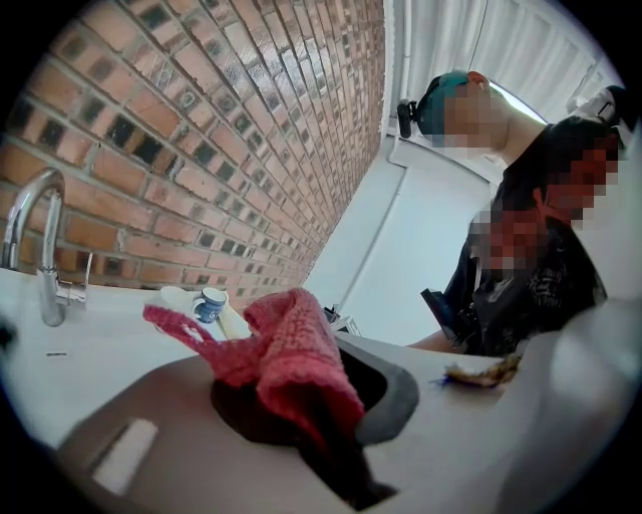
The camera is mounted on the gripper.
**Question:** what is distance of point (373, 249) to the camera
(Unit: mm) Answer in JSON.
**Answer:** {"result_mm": 1276}

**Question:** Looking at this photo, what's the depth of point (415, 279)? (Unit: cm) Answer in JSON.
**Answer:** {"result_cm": 117.3}

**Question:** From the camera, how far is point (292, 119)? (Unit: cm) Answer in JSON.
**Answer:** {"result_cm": 40.8}

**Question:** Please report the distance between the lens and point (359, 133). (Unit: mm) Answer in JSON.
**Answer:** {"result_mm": 857}

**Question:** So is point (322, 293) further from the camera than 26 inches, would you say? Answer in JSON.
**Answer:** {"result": true}

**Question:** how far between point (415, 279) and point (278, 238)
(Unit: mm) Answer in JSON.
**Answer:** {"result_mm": 1141}

